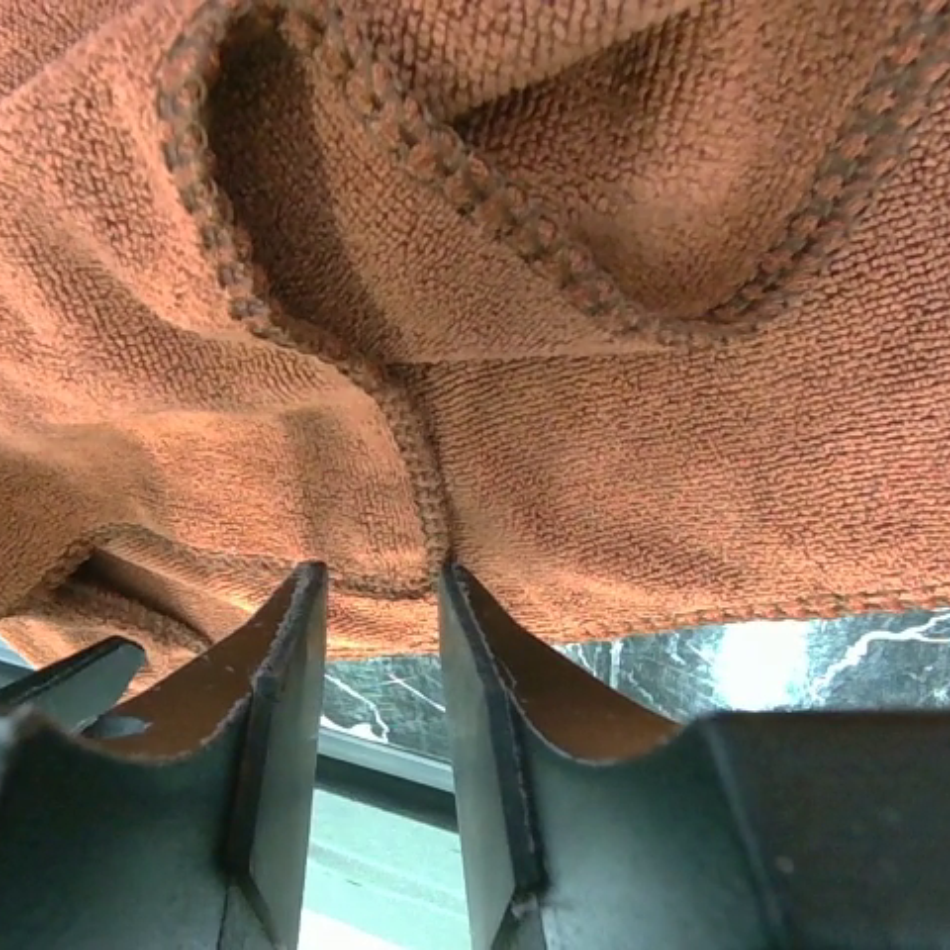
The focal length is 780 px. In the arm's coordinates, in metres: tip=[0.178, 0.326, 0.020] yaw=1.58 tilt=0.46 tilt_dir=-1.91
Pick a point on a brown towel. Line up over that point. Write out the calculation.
Brown towel: at (612, 301)
Where the gripper would land: (389, 570)
Error right in the image ≈ 0.035 m
Error up in the image ≈ 0.074 m
Image right, in the arm's axes = (cos(yaw), sin(yaw)) = (cos(1.58), sin(1.58)) = (-0.009, 1.000)
Image up, in the arm's axes = (-sin(yaw), cos(yaw)) = (-1.000, -0.009)
Move = error right × image right + error up × image up = 0.035 × (-0.009, 1.000) + 0.074 × (-1.000, -0.009) = (-0.074, 0.034) m
New position = tip + move = (0.178, 0.326) + (-0.074, 0.034) = (0.104, 0.360) m
Distance to move = √((-0.074)² + 0.034²) = 0.081 m
Lined up already (within 0.02 m)? 0.081 ≥ 0.02, so no
